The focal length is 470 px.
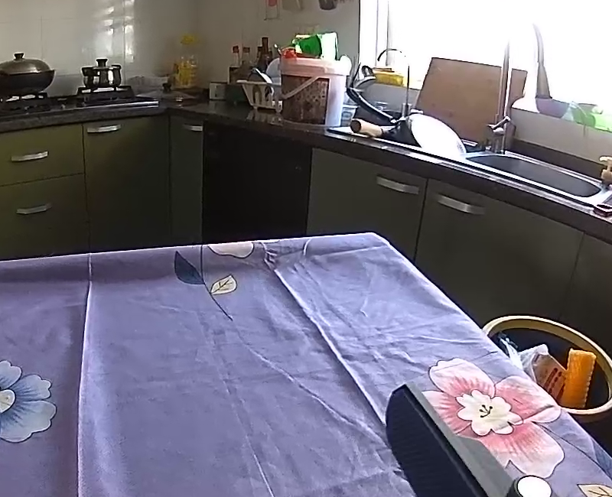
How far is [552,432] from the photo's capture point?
1.222 feet

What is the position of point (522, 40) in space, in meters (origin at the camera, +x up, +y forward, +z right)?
(0.668, 1.334, 0.754)

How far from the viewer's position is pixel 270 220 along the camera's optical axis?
157.2cm

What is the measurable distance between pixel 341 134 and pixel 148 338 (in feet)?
3.224

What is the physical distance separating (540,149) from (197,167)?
1.291m

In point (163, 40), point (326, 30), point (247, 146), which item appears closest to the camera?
point (247, 146)

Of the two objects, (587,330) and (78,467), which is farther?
(587,330)

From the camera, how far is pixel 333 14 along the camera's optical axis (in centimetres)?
185.6

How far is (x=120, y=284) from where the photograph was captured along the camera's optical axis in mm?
545

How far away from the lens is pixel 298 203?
1.450 meters

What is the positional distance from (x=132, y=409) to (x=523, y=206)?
85.4cm

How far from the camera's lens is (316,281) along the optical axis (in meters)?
0.608

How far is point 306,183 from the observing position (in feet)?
4.615

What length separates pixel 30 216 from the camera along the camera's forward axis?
1636 mm

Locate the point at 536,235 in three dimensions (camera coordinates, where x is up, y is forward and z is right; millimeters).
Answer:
(30, 908, 491)

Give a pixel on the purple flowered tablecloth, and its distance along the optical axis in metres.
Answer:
[196,371], 0.409 metres

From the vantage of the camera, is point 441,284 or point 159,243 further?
point 159,243

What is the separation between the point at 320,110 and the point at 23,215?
1.208 m
